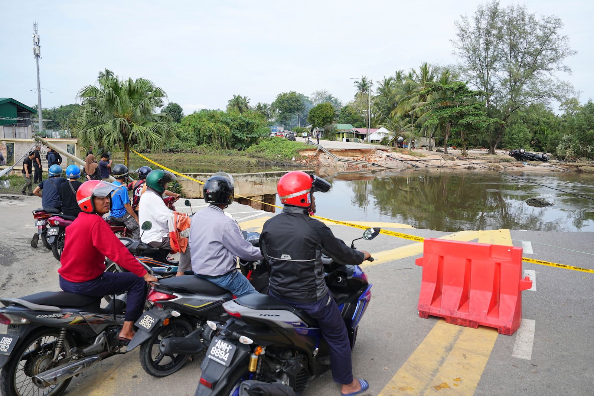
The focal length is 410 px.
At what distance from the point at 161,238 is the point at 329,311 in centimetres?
285

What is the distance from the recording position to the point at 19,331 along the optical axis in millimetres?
2977

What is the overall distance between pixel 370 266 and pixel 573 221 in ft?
33.8

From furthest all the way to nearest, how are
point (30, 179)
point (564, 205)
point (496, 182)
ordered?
point (496, 182) → point (564, 205) → point (30, 179)

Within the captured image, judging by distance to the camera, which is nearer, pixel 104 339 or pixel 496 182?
pixel 104 339

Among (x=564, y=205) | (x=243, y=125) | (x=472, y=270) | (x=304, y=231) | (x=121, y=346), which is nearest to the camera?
(x=304, y=231)

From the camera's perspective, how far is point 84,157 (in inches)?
779

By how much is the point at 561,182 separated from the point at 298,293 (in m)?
30.5

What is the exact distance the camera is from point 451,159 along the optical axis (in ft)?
134

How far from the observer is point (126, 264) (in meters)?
3.39

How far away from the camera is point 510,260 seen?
4.39 meters

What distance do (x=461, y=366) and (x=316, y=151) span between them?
1547 inches

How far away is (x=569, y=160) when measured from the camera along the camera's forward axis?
4088 centimetres

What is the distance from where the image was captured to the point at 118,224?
654 cm

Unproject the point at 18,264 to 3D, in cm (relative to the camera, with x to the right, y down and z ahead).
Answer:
(-460, 109, 669)

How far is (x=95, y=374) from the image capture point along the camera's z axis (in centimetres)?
369

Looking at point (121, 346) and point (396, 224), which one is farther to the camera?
point (396, 224)

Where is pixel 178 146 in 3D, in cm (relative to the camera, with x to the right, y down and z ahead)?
(-1341, -582, 4575)

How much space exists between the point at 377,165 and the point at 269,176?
23.7 m

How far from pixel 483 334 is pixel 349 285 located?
1821mm

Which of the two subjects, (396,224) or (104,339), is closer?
(104,339)

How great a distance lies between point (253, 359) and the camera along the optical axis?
9.47ft

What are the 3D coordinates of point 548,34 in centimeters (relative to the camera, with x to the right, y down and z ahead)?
(2849, -1854, 4597)
